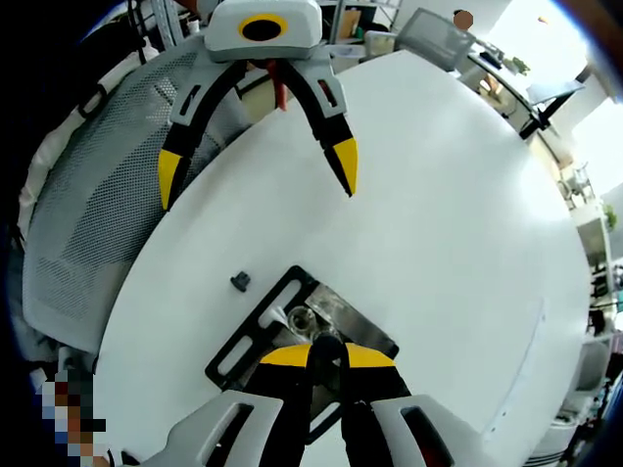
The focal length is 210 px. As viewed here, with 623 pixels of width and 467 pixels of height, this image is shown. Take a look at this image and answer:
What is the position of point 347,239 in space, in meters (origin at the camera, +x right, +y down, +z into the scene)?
(0.037, 0.006, 0.211)

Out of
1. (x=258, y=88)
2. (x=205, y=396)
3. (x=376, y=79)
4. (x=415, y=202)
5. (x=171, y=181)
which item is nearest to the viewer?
(x=171, y=181)

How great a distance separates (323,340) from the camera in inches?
4.70

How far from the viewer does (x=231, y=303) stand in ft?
0.613

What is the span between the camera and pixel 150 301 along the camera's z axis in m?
0.180

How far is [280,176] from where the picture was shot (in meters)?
0.228

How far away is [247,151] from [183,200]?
99 millimetres

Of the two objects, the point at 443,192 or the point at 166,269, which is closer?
the point at 166,269

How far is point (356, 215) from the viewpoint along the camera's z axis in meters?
0.219

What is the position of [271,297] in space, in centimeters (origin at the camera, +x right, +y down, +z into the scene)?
(-3.8, 6.0, 18.7)

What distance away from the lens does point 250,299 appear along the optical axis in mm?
189

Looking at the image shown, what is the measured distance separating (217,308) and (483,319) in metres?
0.325

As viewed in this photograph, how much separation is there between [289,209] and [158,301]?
18.6cm

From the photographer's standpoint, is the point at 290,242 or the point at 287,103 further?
the point at 287,103

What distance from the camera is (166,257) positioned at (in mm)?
196

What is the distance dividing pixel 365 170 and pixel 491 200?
228 millimetres

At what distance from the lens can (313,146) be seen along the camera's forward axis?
0.244 metres

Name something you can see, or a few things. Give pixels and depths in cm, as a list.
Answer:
- small dark stopper (327, 344): 11.7 cm
